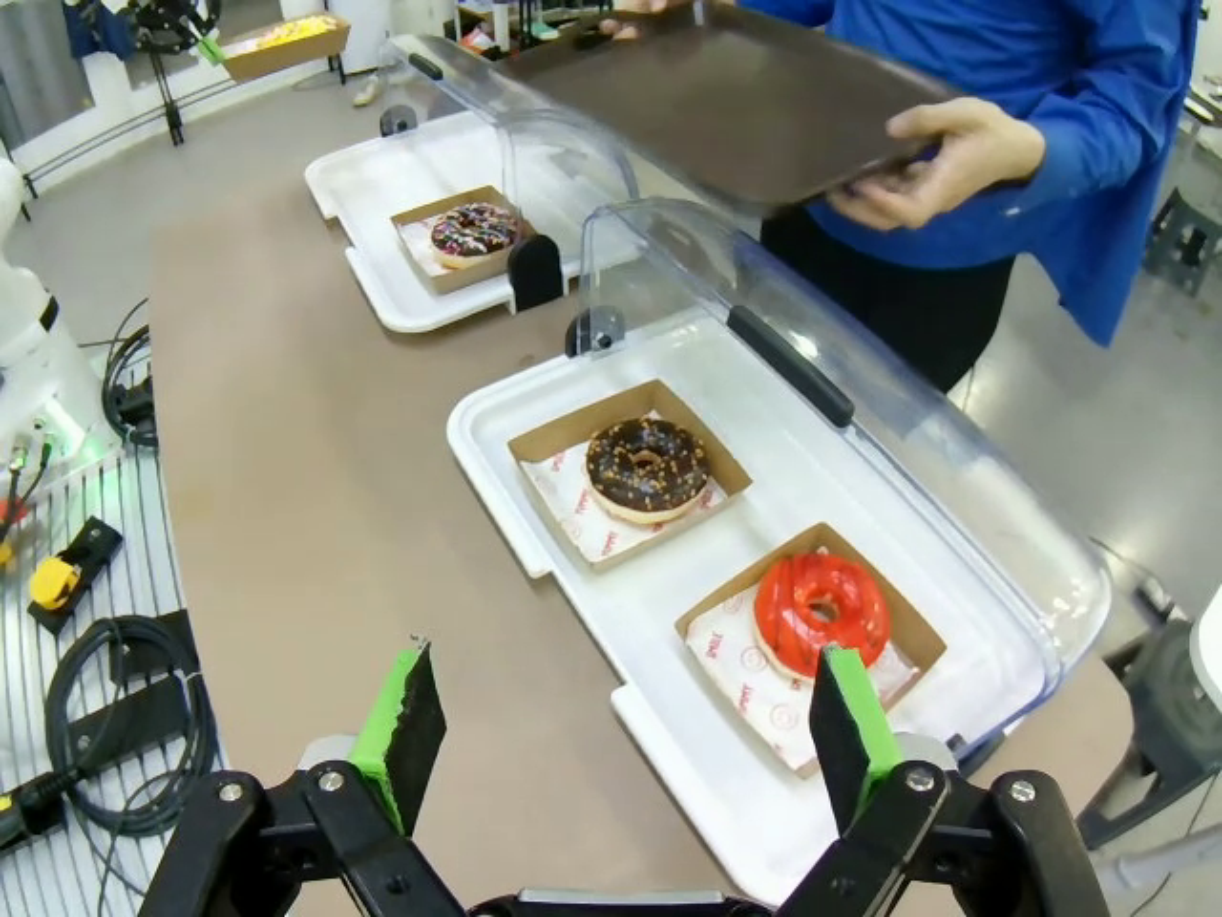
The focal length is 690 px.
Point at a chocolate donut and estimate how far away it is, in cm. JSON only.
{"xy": [646, 467], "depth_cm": 51.1}
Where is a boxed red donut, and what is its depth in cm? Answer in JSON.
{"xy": [770, 698], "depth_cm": 43.2}
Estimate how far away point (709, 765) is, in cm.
40.7
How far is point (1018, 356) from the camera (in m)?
2.016
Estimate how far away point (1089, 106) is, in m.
0.371
